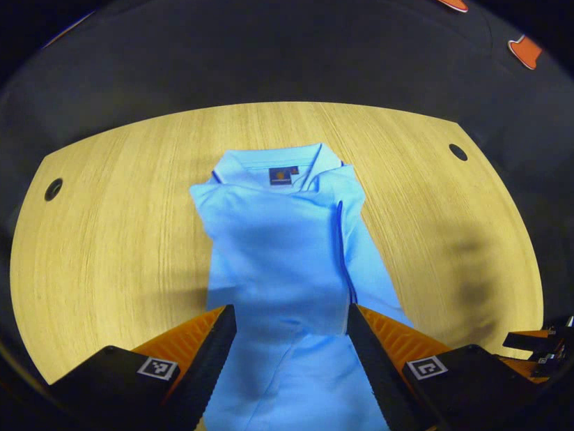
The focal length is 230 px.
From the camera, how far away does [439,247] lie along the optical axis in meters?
0.269

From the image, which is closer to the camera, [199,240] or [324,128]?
[199,240]

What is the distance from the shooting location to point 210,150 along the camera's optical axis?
13.06 inches

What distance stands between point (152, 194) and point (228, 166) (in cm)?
12.2

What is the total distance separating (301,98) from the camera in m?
0.410

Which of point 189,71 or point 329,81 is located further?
point 329,81

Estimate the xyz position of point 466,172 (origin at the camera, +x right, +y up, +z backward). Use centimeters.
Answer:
(39.1, 11.5, -36.4)

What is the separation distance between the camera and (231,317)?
14.0 cm

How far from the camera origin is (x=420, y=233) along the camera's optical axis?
278 millimetres

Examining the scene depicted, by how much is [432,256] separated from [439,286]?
0.051 meters

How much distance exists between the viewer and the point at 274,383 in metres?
0.170

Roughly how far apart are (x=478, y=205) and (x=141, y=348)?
52.4 centimetres

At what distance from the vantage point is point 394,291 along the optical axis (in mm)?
230

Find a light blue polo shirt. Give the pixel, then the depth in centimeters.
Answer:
(284, 249), 24.5 centimeters

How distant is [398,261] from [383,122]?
33.9 cm

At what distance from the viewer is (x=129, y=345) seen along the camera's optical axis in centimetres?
17.5

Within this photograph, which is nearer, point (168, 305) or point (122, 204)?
point (168, 305)

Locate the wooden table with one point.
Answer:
[110,235]

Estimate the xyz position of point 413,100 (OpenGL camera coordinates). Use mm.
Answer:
(306, 326, -415)
